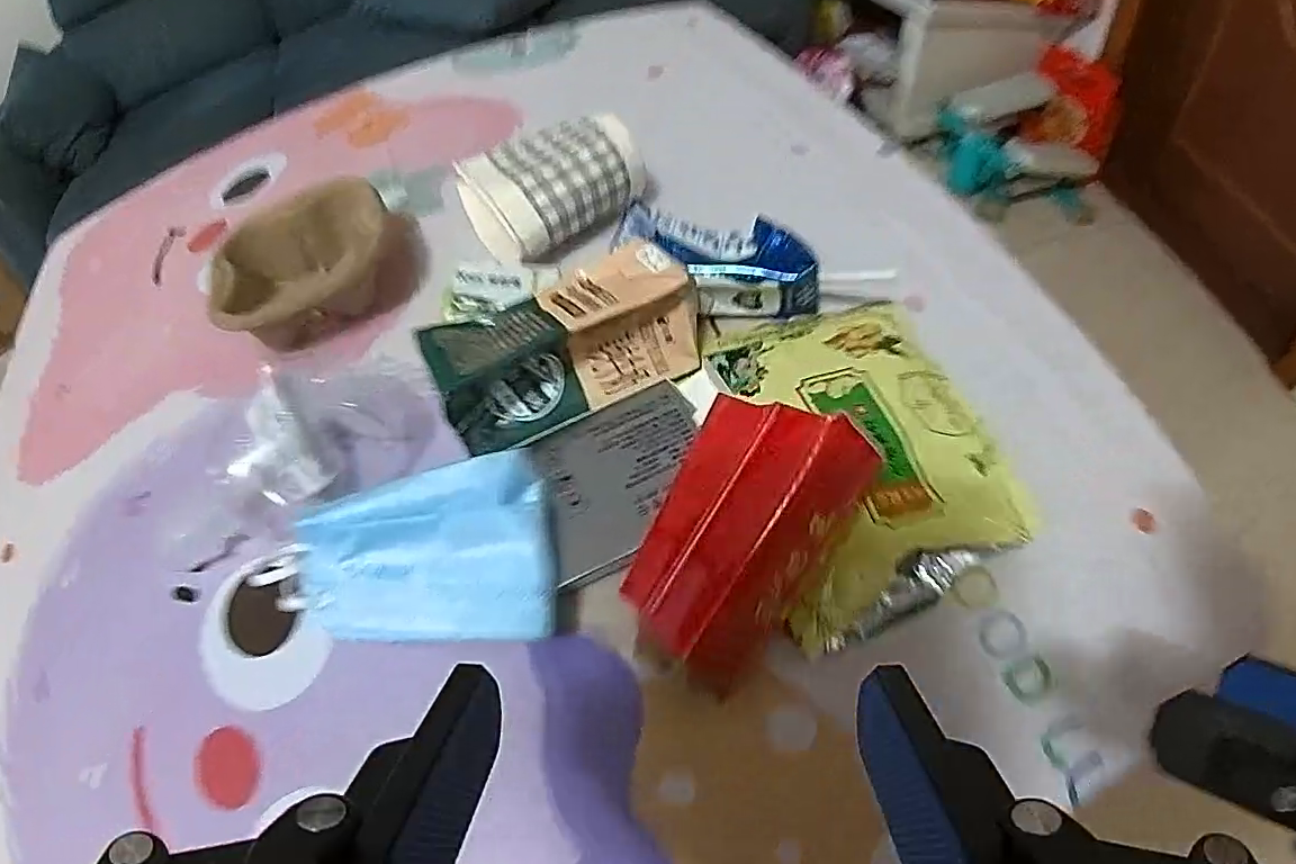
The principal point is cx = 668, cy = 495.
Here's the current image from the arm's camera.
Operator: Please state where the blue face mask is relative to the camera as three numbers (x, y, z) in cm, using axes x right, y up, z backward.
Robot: [-7.6, -1.7, -21.7]
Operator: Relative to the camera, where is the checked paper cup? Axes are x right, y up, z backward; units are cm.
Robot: [-5.6, 15.6, -30.9]
